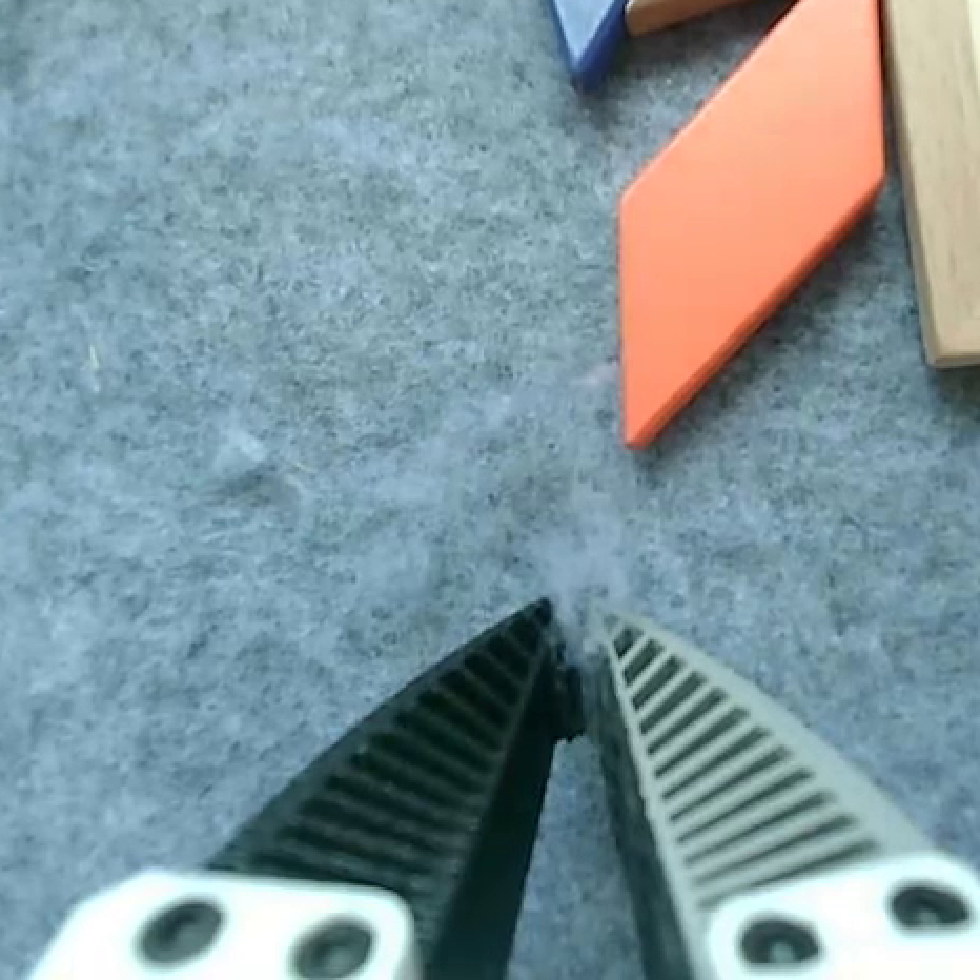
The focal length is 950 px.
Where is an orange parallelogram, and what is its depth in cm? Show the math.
Position in the image: (753, 205)
Endpoints: (675, 137), (813, 264)
Size in pixels = sqrt((813 - 675)^2 + (264 - 137)^2) = 188 px
Real size: about 2.5 cm
Distance from the camera = focal length * real size / size in pixels = 950 * 2.5 / 188 = 12.6 cm
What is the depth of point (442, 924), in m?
0.08
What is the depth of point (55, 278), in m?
0.15
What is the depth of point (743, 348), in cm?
13.5
